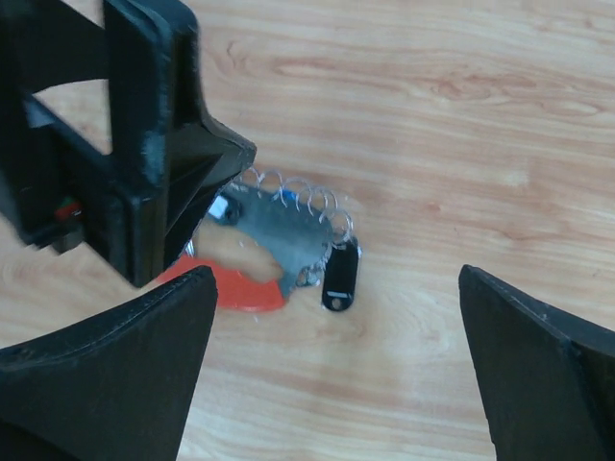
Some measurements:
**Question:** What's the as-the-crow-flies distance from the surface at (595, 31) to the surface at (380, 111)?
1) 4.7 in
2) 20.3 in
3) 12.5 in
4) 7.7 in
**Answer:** 4

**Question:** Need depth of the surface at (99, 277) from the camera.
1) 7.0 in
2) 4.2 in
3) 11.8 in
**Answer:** 3

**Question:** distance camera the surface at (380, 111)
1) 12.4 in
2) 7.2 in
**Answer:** 1

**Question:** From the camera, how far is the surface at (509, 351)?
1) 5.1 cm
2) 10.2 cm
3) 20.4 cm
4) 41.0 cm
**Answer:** 2

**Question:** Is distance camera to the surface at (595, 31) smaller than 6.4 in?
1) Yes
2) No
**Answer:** 2

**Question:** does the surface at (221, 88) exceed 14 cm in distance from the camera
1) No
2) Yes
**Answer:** 2

